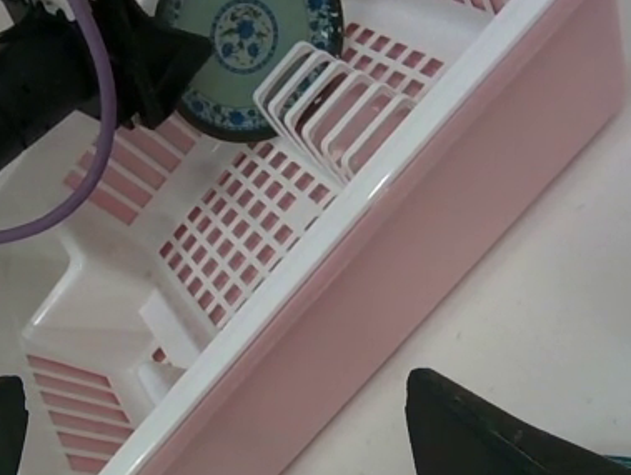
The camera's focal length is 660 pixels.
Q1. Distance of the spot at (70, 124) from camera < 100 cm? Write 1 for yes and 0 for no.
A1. 1

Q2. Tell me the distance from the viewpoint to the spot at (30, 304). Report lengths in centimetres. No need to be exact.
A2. 48 cm

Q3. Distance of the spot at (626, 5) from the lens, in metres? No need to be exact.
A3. 0.45 m

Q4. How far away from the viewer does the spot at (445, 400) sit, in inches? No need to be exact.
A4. 5 in

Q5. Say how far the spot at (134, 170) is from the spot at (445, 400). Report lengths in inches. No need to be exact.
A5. 18 in

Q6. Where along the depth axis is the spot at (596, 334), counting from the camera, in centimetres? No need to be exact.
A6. 36 cm

